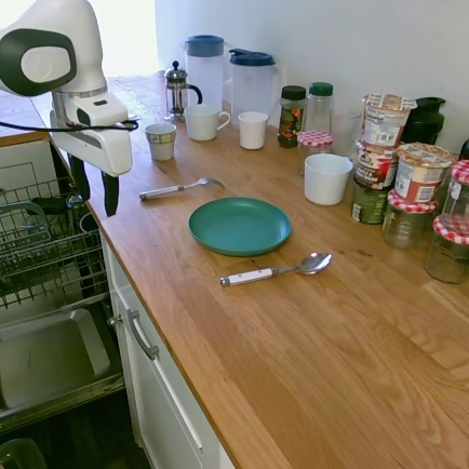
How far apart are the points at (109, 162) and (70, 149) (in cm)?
12.9
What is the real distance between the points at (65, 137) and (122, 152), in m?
0.146
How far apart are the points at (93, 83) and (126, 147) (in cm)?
10.6
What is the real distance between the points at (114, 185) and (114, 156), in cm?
8.2
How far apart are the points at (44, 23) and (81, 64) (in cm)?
7.1
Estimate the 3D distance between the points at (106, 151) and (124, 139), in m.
0.035
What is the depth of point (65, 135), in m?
0.730
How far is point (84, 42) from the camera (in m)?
0.604
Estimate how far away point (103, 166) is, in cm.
67.5
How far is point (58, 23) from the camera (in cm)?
57.3
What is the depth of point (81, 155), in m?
0.713
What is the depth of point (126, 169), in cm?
67.1
